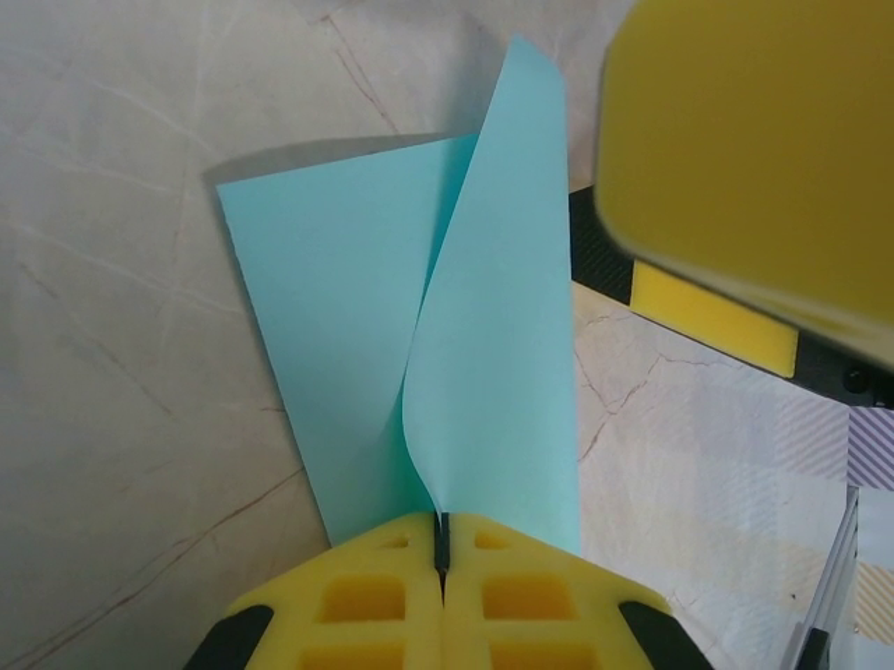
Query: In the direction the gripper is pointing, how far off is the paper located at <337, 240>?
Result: About 1.1 cm.
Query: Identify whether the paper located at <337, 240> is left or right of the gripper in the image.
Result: Left.
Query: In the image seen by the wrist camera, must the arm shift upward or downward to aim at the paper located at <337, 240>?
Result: Up.
